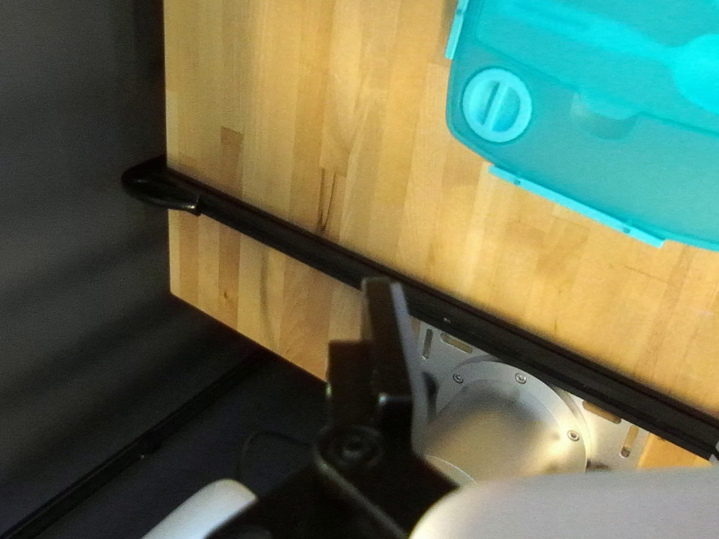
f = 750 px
Answer this for the image: the spot at pixel column 429, row 486 closer to the camera than the box at pixel column 614, row 185? (yes/no)
Answer:
yes
depth from camera for the spot at pixel column 568, row 268
Give it in mm.
Answer:
531
From this vantage point, how far off is the spot at pixel column 709, row 531 (mm)?
Answer:
77
Looking at this photo, what's the depth of the spot at pixel column 432, row 269 (mm)?
Answer:
600
